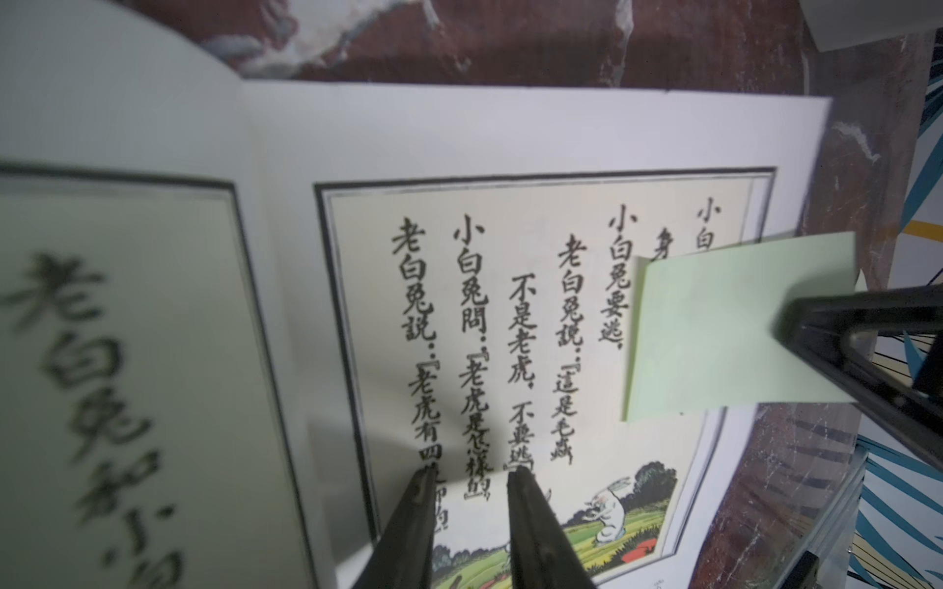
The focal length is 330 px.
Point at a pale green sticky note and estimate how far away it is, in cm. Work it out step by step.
Pixel: (708, 361)
Edge pixels: (732, 247), (746, 403)
Size in pixels = sqrt((746 - 732)**2 + (403 - 247)**2) = 157 px
Real size ~ 5.9 cm
Distance = focal length * real size / size in pixels = 330 * 5.9 / 157 = 12.4 cm
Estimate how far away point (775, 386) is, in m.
0.12
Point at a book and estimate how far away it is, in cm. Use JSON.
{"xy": [316, 281], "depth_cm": 7.4}
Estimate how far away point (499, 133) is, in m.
0.09
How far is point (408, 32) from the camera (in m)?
0.08
